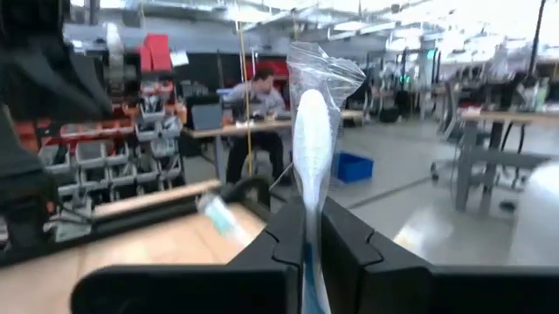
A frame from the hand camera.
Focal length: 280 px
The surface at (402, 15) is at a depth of 491.5 centimeters.
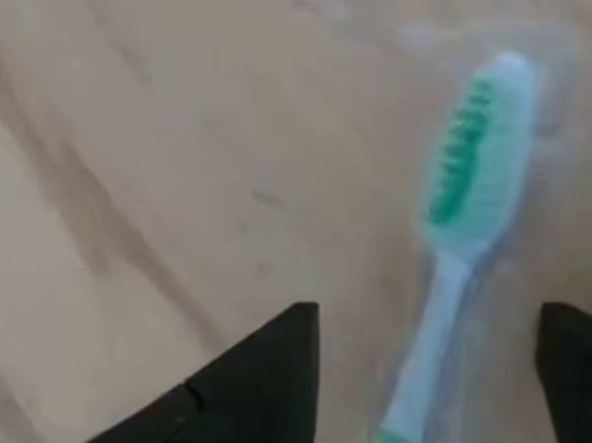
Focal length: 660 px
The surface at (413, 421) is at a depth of 10.3 centimeters.
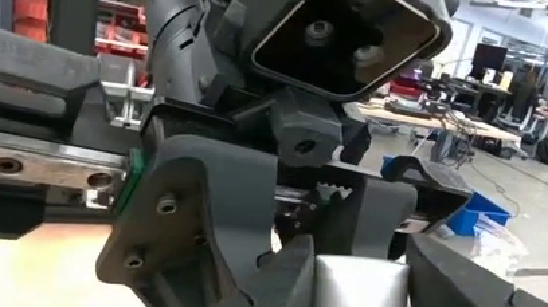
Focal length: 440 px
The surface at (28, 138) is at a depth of 10.7 centimeters.
